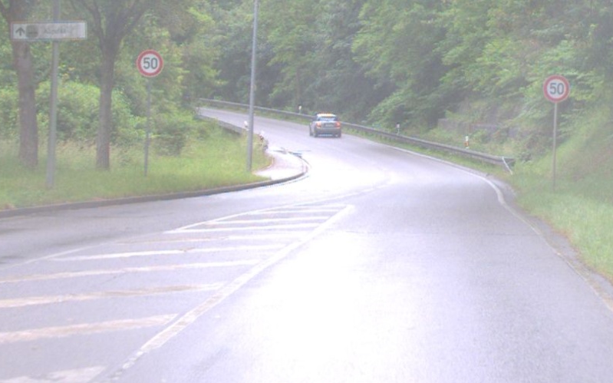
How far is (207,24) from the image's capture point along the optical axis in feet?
216

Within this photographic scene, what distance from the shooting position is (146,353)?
16.1 m

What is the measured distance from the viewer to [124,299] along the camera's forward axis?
20.3 metres

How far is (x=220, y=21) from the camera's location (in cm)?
6562
